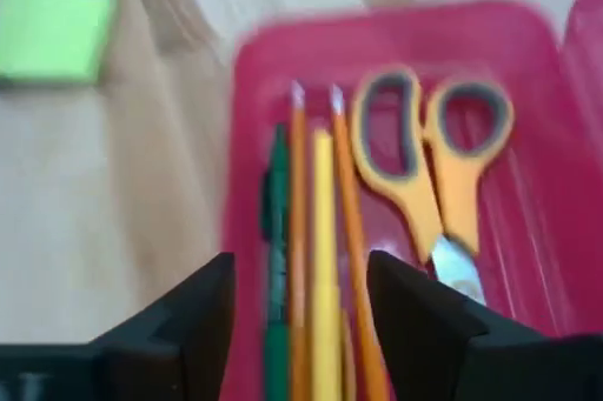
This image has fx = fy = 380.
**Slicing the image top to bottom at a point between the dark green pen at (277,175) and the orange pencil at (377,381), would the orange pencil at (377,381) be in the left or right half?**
right

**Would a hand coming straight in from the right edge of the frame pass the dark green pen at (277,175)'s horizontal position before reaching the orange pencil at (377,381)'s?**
no

